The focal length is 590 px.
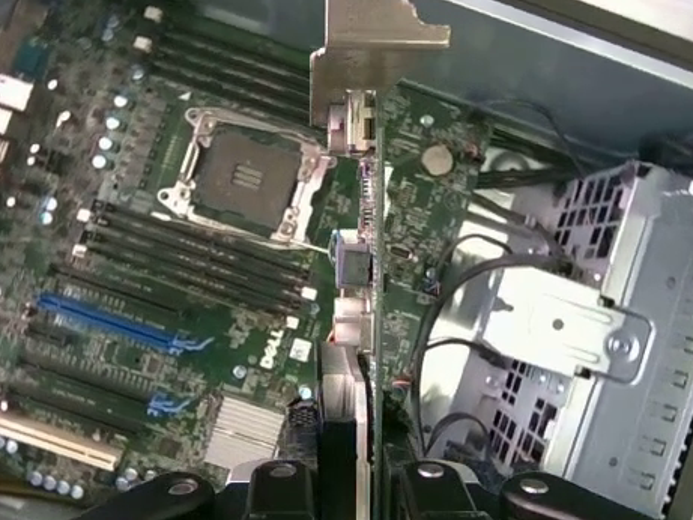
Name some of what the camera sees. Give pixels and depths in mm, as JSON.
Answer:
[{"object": "green motherboard", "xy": [128, 301], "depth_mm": 369}]

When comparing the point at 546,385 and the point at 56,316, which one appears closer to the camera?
the point at 546,385

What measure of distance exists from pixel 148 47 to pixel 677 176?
31.6cm

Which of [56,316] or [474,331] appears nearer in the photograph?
[56,316]

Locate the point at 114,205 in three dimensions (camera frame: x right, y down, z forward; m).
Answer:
(-0.148, -0.035, 0.370)

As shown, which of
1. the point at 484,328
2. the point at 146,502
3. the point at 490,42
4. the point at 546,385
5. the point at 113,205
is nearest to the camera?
the point at 146,502

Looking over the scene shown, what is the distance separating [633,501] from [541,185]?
204mm

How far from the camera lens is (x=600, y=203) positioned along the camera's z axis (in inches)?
13.95

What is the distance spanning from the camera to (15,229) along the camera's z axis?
1.219 ft

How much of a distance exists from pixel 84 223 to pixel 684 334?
0.357m

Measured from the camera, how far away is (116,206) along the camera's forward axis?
14.59 inches

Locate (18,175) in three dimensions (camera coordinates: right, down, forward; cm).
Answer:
(-21.1, -5.5, 36.9)

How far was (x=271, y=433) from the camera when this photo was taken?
376 mm

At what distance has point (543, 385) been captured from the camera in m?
0.349

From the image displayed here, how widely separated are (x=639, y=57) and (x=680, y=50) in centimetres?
1.8

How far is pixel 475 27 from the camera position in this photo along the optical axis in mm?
264

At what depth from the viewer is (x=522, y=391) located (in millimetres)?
373

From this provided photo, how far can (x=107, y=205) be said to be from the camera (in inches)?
14.50
